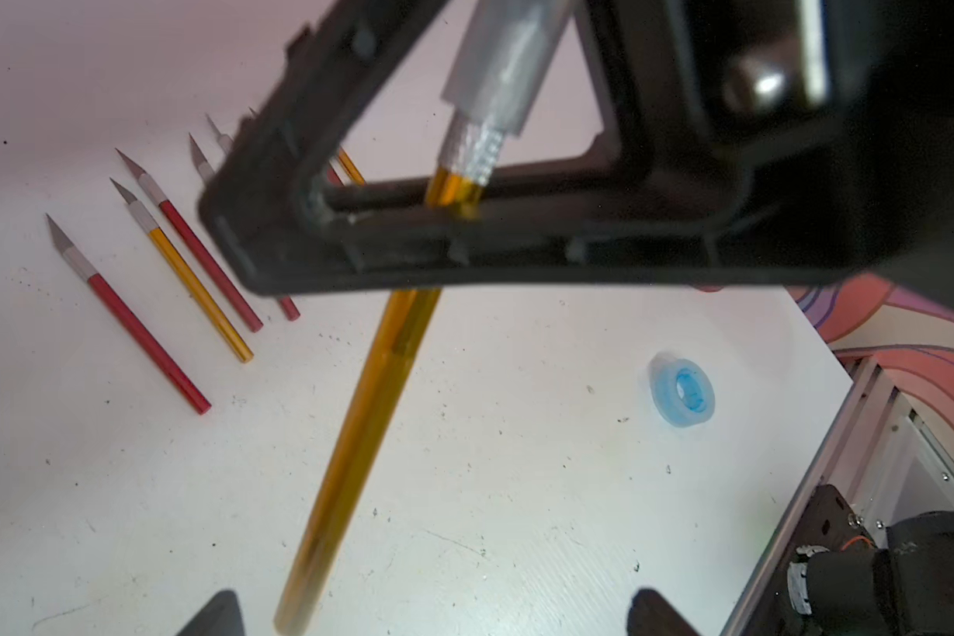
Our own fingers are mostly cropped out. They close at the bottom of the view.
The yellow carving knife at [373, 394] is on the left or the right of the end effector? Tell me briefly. Left for the yellow carving knife at [373, 394].
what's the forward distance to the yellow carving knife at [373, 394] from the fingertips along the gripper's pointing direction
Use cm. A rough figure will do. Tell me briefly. About 2 cm along the axis.
